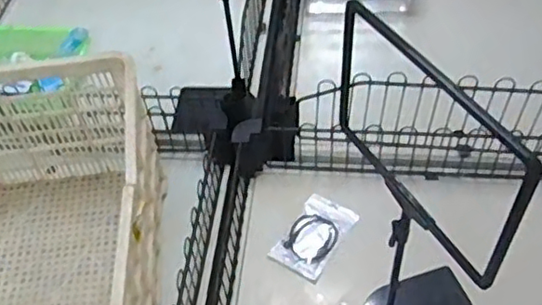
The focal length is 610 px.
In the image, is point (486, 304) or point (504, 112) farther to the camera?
point (504, 112)

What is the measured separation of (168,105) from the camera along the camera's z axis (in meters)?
1.331

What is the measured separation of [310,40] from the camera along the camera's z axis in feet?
5.378

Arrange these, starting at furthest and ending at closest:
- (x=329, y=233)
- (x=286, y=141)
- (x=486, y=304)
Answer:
1. (x=286, y=141)
2. (x=329, y=233)
3. (x=486, y=304)

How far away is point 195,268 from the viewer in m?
1.104

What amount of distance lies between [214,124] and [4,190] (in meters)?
0.490

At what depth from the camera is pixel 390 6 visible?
1779 millimetres

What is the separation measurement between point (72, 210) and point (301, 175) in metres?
0.485

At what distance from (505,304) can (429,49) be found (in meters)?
0.902

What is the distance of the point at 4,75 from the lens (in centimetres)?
106.5

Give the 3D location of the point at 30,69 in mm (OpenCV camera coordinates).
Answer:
(-431, -149, 1076)

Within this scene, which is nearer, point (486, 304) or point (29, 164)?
point (486, 304)

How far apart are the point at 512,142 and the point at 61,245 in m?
0.933

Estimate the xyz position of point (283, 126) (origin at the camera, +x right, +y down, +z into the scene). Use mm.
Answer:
(25, -53, 1259)

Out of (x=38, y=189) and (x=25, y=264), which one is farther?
(x=38, y=189)

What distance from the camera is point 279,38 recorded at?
159.2 centimetres

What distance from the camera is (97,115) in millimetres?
1241

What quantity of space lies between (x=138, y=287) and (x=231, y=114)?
0.494m

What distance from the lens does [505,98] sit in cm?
116.2

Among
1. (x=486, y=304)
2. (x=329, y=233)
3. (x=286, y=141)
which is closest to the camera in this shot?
(x=486, y=304)

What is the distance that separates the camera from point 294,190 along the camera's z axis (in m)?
1.295

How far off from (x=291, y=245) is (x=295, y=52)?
2.062 feet

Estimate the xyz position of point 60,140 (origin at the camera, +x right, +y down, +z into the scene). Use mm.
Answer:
(-445, -24, 1271)
